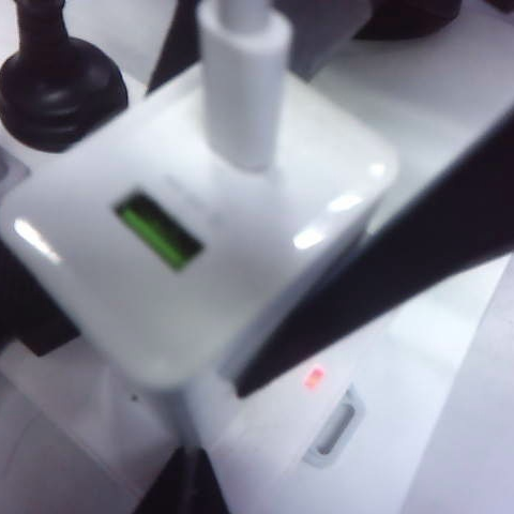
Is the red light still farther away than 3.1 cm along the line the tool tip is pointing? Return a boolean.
true

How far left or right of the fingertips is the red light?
About 3.2 cm right.

